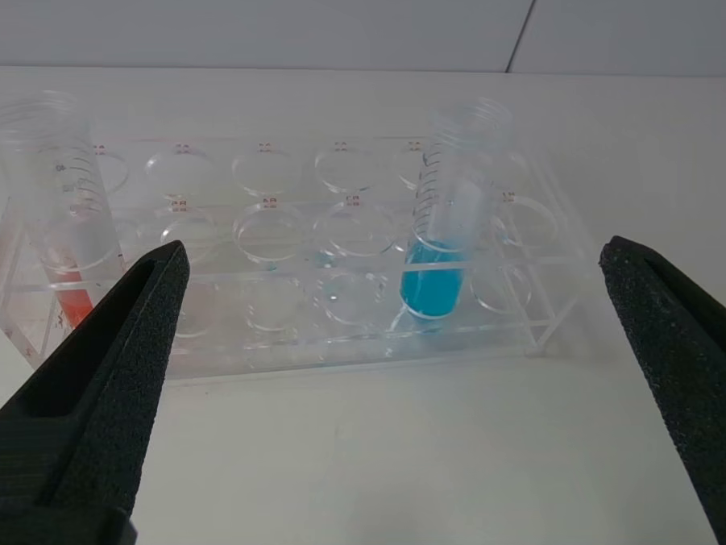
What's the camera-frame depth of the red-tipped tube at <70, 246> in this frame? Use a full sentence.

The camera sees the red-tipped tube at <70, 246> at a depth of 18.4 centimetres.

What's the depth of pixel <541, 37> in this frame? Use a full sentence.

The camera sees pixel <541, 37> at a depth of 42.7 centimetres.

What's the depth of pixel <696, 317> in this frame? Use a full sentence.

The camera sees pixel <696, 317> at a depth of 9.2 centimetres.

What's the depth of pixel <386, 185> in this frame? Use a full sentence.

The camera sees pixel <386, 185> at a depth of 34.4 centimetres.

